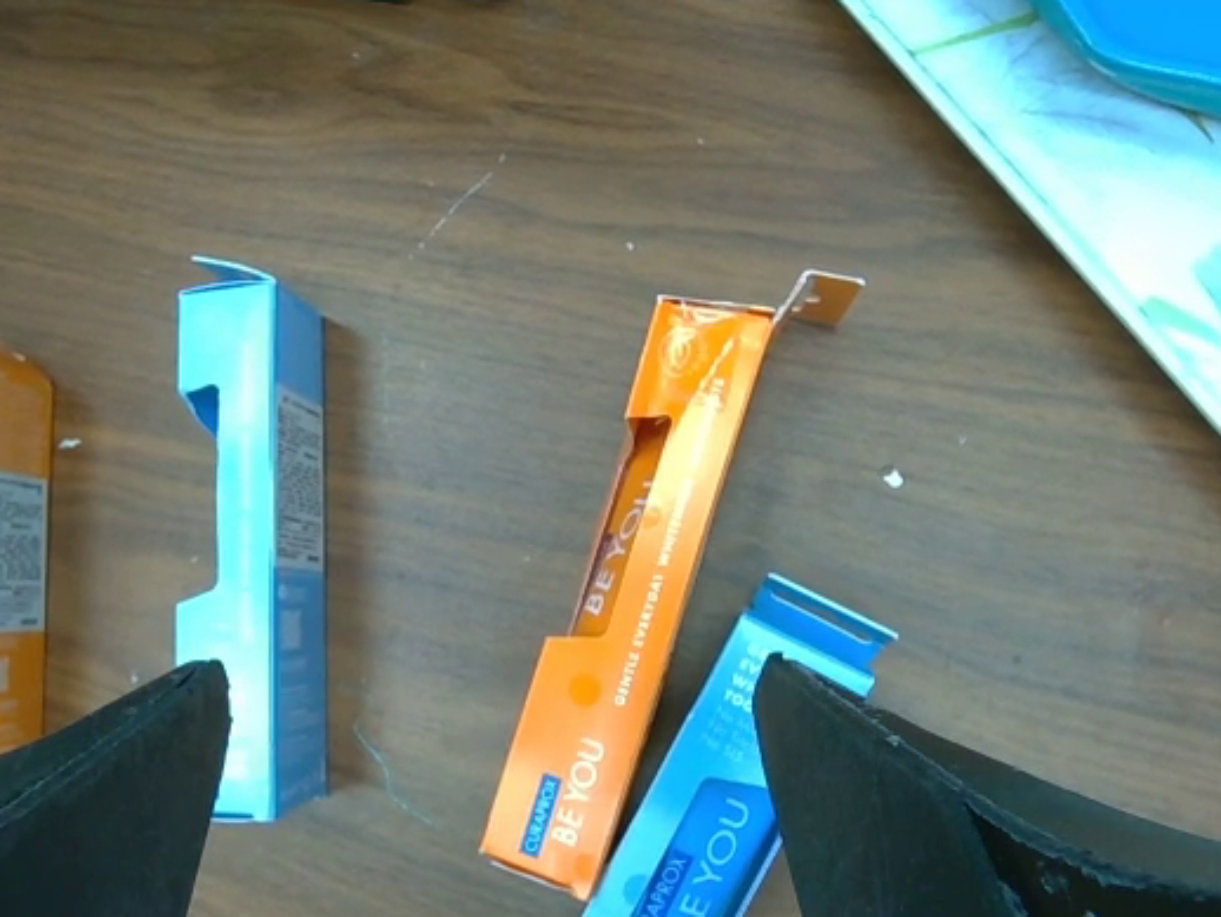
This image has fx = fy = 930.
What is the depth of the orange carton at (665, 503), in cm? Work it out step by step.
Real span ~ 15.9 cm
Endpoints: (505, 866), (753, 308)
Apparent span = sqrt((753 - 505)**2 + (866 - 308)**2) = 611 px
Depth = focal length * real span / apparent span = 930 * 15.9 / 611 = 24.2 cm
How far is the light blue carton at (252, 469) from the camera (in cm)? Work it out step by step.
Real span ~ 16.1 cm
Endpoints: (252, 269), (252, 819)
Apparent span = 819 - 269 = 550 px
Depth = focal length * real span / apparent span = 930 * 16.1 / 550 = 27.2 cm
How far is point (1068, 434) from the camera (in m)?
0.250
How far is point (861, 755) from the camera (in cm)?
10.5
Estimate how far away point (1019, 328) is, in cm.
25.4
